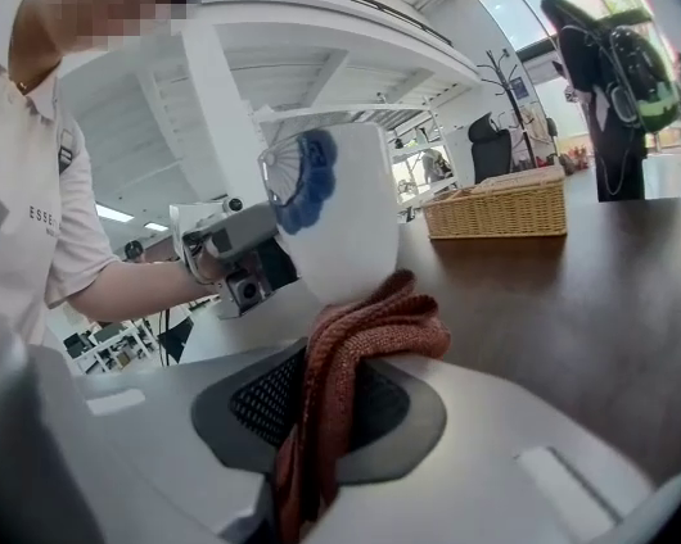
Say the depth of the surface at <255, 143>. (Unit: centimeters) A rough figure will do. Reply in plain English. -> The z-distance from the camera to the surface at <255, 143> is 77 cm.
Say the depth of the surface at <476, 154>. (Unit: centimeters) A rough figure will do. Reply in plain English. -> The z-distance from the camera to the surface at <476, 154> is 115 cm.
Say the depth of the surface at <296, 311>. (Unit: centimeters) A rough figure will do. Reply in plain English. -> The z-distance from the camera to the surface at <296, 311> is 40 cm.
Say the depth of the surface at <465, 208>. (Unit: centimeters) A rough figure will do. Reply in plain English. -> The z-distance from the camera to the surface at <465, 208> is 36 cm.
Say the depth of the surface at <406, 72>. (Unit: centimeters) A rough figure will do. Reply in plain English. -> The z-distance from the camera to the surface at <406, 72> is 212 cm.
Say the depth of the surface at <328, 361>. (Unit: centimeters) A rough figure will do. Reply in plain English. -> The z-distance from the camera to the surface at <328, 361> is 8 cm.
